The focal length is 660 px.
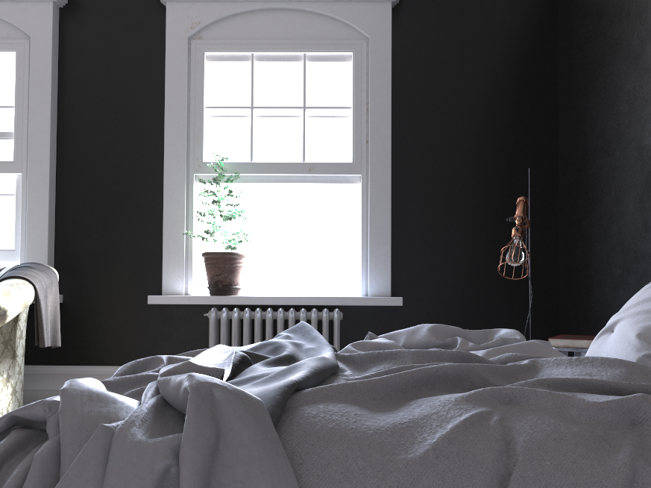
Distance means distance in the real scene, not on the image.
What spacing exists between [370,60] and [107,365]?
3292mm

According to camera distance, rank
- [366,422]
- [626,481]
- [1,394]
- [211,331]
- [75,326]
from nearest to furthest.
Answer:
[626,481] → [366,422] → [1,394] → [211,331] → [75,326]

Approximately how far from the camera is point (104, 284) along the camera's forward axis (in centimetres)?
543

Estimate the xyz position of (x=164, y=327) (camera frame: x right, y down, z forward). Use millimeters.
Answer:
(-1328, 686, 5402)

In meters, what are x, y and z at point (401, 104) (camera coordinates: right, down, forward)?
(0.63, -1.15, 5.55)

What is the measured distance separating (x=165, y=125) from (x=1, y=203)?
4.98ft

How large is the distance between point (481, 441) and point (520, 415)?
162 mm

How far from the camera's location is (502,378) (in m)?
1.96

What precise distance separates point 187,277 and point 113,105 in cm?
158

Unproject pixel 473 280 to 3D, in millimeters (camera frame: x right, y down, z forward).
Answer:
(1212, 299, 5449)

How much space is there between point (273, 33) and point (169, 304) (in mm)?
2364

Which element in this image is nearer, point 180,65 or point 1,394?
point 1,394

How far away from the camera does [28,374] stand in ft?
17.5

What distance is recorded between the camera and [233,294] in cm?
517

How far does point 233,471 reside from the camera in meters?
1.23

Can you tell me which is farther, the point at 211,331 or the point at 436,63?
the point at 436,63

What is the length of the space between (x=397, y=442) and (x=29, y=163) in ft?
15.9

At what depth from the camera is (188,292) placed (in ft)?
17.4

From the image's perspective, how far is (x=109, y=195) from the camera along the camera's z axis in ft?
18.0

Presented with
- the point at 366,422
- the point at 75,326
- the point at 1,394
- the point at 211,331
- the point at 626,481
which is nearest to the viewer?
the point at 626,481

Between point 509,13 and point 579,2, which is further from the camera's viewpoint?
point 509,13

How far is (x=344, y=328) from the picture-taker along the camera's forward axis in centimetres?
541

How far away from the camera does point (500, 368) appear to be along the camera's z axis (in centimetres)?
198
